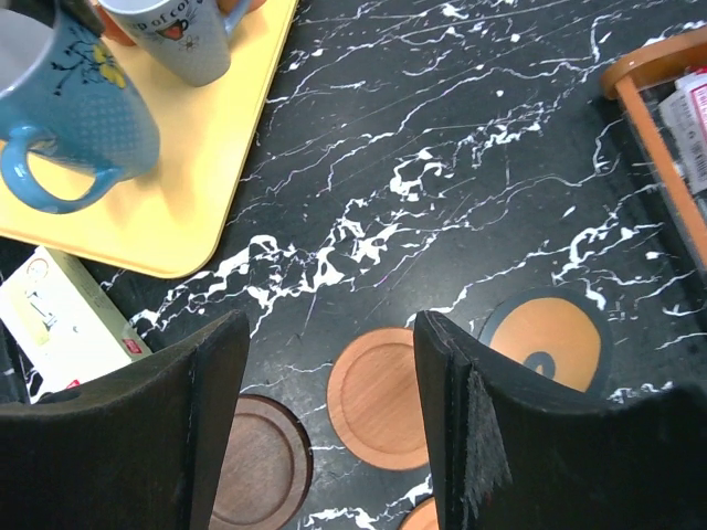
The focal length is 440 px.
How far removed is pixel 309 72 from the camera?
1.132 feet

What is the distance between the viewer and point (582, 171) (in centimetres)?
30.2

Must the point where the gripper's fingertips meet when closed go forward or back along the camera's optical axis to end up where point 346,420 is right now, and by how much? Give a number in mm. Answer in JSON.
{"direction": "forward", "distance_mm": 132}

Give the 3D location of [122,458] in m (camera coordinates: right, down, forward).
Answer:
(-0.035, 0.028, 0.064)

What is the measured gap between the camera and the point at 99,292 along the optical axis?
31.7 centimetres

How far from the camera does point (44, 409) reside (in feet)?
0.205

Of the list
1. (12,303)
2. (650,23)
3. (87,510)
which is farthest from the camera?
(650,23)

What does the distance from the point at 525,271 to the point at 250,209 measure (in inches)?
7.97

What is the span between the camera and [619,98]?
295mm

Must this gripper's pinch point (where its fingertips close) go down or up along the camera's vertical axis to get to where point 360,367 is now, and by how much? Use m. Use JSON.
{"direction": "down", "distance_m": 0.048}

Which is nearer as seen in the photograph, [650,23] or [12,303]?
[12,303]

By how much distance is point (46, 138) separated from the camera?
0.228m

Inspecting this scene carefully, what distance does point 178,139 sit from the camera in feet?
1.130

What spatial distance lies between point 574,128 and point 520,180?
56 millimetres

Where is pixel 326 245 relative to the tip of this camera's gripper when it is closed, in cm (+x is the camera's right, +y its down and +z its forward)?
(-1.2, -3.4, 16.5)

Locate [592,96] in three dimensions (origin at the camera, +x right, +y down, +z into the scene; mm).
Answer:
(173, -125, 313)

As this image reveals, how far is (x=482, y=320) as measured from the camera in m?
0.290

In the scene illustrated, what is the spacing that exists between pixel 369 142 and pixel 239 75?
0.123m

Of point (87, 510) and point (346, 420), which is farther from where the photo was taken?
point (346, 420)

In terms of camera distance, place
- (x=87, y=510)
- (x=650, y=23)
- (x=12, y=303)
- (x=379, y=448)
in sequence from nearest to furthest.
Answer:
(x=87, y=510)
(x=379, y=448)
(x=12, y=303)
(x=650, y=23)

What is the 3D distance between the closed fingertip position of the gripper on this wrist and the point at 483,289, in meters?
0.174

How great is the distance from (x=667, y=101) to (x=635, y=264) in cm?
11.3

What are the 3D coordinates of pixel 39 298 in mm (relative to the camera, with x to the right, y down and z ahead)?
(-215, 20, 294)

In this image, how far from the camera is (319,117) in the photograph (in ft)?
1.102

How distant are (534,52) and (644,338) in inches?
8.66

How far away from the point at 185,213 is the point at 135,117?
0.081 metres

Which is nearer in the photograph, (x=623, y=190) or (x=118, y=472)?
(x=118, y=472)
